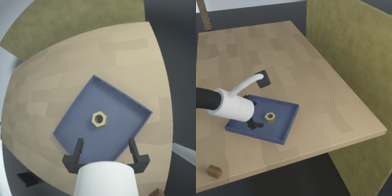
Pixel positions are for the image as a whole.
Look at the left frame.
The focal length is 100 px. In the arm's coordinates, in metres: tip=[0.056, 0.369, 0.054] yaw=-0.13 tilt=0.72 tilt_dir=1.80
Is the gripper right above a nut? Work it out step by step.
Nut: pixel (96, 117)
Going straight down, the gripper lands at: (115, 136)
Offset right in the image ~ -0.043 m
Offset up in the image ~ 0.046 m
Image right, in the arm's axes = (cos(yaw), sin(yaw)) = (cos(-0.13), sin(-0.13)) = (0.992, -0.130)
Image up, in the arm's axes = (-sin(yaw), cos(yaw)) = (0.130, 0.992)
Move = offset right * image right + offset up * image up = -0.043 * (0.992, -0.130) + 0.046 * (0.130, 0.992) = (-0.037, 0.051) m
Target = tip + move = (0.056, 0.369) + (-0.037, 0.051) = (0.019, 0.420) m
Length of the move = sqrt((-0.037)**2 + 0.051**2) = 0.063 m
Lined up (within 0.02 m)? 0.063 >= 0.02, so no
